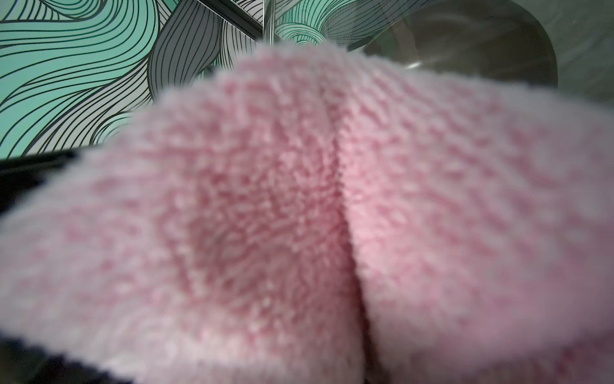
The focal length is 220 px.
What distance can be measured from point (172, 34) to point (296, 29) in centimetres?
29.1

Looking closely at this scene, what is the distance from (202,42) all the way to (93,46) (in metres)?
0.21

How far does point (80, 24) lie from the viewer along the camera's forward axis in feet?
1.26

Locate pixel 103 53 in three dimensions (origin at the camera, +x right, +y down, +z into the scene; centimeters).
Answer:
(-39.6, -24.0, 40.7)

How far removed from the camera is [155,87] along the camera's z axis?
1.529 feet

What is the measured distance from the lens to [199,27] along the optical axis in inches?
20.21

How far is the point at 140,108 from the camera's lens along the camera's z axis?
0.45 metres

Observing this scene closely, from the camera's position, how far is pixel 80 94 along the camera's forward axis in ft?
1.29

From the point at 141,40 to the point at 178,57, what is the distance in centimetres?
6.9

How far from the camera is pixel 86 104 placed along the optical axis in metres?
0.40

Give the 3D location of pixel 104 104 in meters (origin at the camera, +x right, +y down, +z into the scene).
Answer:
(-0.400, -0.153, 0.413)

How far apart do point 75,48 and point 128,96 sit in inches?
3.66

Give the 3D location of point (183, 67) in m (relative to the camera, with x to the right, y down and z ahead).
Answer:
(-0.299, -0.266, 0.499)

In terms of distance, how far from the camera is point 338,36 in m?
0.55

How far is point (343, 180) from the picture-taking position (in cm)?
5.4

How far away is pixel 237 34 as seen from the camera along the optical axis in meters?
0.57
